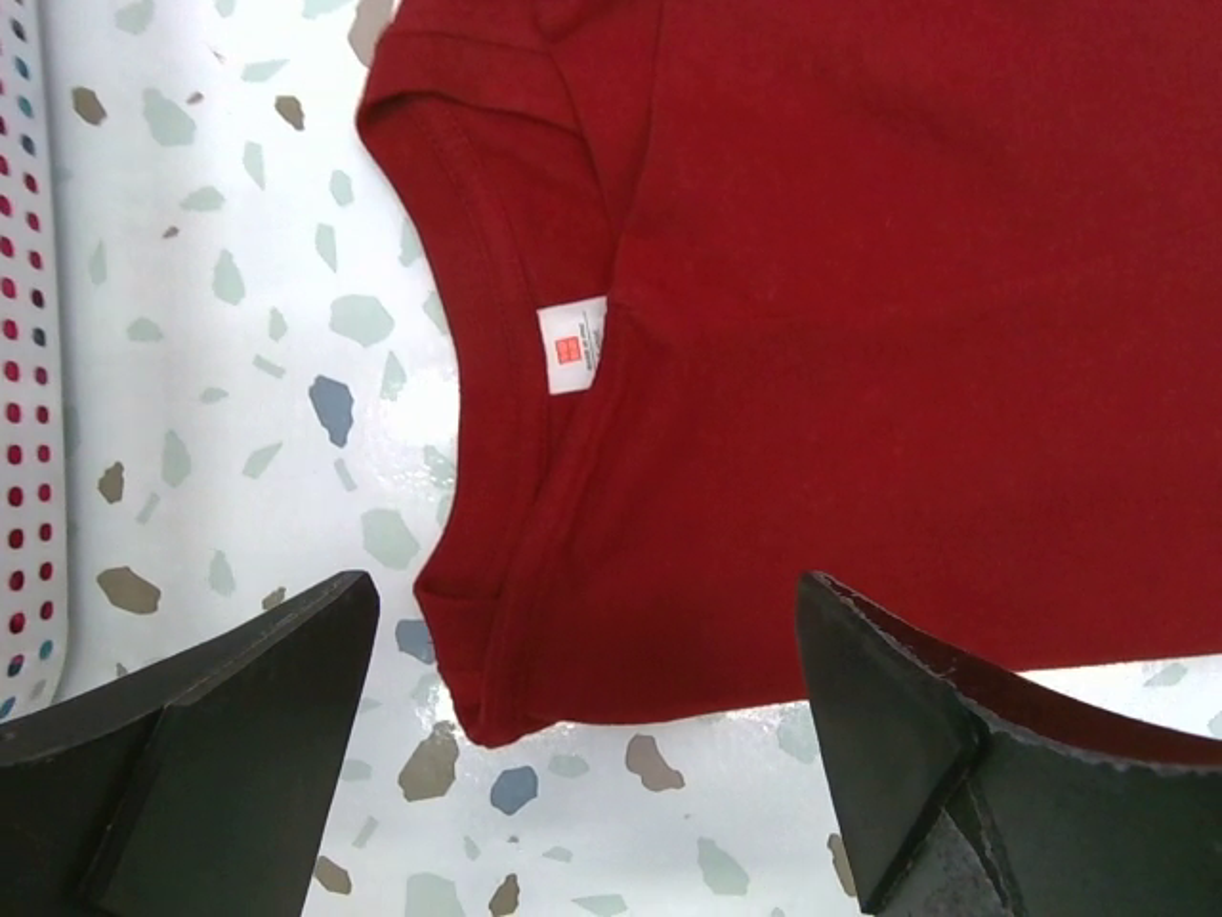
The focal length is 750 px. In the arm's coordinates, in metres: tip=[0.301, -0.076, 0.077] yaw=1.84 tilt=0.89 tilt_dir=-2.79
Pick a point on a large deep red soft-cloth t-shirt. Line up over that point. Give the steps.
Large deep red soft-cloth t-shirt: pixel (898, 243)
Going straight down, the gripper lands at: (613, 562)
Gap right in the image: about 0.079 m
Gap up in the image: about 0.088 m
Image right, in the arm's axes = (cos(yaw), sin(yaw)) = (cos(1.84), sin(1.84)) = (-0.266, 0.964)
Image up, in the arm's axes = (-sin(yaw), cos(yaw)) = (-0.964, -0.266)
Move = gap right * image right + gap up * image up = 0.079 * (-0.266, 0.964) + 0.088 * (-0.964, -0.266) = (-0.106, 0.053) m
New position = tip + move = (0.301, -0.076) + (-0.106, 0.053) = (0.195, -0.023) m
Length of the move = sqrt((-0.106)^2 + 0.053^2) = 0.119 m
Already lined up (within 0.02 m)? 0.119 >= 0.02, so no
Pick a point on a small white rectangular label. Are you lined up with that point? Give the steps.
Small white rectangular label: pixel (569, 325)
Going straight down, the gripper lands at: (613, 562)
Gap right in the image: about -0.012 m
Gap up in the image: about 0.068 m
Image right, in the arm's axes = (cos(yaw), sin(yaw)) = (cos(1.84), sin(1.84)) = (-0.266, 0.964)
Image up, in the arm's axes = (-sin(yaw), cos(yaw)) = (-0.964, -0.266)
Move = gap right * image right + gap up * image up = -0.012 * (-0.266, 0.964) + 0.068 * (-0.964, -0.266) = (-0.062, -0.030) m
New position = tip + move = (0.301, -0.076) + (-0.062, -0.030) = (0.239, -0.106) m
Length of the move = sqrt((-0.062)^2 + (-0.030)^2) = 0.069 m
Lined up (within 0.02 m)? 0.069 >= 0.02, so no
